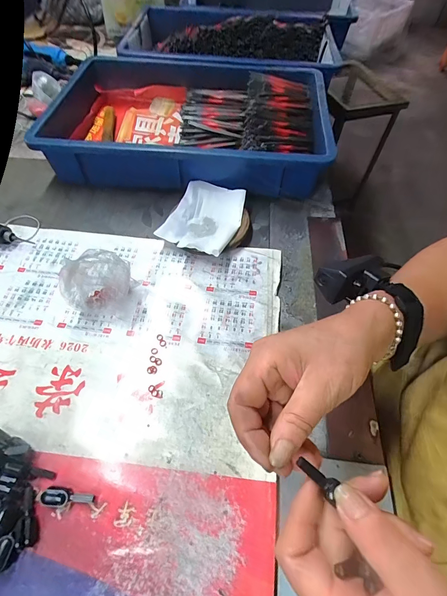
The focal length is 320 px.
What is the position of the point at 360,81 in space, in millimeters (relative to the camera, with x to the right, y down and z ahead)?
(536, -847, 1247)

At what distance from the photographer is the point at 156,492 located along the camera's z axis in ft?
0.92

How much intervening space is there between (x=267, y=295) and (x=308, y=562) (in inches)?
10.48

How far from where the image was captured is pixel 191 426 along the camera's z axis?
1.009 feet

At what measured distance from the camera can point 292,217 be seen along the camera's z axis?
0.47 m

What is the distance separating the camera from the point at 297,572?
0.16 m

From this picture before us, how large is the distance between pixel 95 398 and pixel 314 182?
39.3 centimetres

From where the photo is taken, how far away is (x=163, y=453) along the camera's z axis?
0.970 feet

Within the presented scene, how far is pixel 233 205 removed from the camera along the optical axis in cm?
46.0

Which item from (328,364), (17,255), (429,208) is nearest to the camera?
(328,364)

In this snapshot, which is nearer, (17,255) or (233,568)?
(233,568)

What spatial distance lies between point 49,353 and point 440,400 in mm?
378

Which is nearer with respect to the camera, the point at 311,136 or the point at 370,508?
the point at 370,508

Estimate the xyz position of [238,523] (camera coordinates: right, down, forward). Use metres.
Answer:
(0.013, 0.188, 0.266)

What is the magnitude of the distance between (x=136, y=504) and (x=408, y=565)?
21.1 centimetres

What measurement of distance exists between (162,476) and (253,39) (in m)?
0.89

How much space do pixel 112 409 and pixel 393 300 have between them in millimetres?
276

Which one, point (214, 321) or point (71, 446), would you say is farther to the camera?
point (214, 321)

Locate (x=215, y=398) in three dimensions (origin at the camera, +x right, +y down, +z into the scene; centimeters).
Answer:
(-0.9, 10.2, 32.3)

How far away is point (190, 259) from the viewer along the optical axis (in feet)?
1.40

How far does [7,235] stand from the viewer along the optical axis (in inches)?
16.75

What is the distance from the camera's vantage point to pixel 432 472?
250 millimetres

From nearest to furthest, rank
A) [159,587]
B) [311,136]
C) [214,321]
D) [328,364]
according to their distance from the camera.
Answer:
[328,364], [159,587], [214,321], [311,136]
